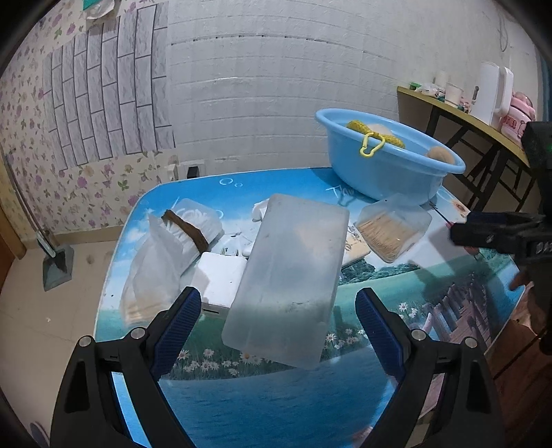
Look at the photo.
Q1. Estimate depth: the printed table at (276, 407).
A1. 9.8 cm

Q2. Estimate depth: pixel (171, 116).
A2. 59.1 cm

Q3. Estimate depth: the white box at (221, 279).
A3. 14.0 cm

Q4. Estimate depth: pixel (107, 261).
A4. 76.4 cm

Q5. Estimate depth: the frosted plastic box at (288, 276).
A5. 12.0 cm

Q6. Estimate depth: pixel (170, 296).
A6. 12.4 cm

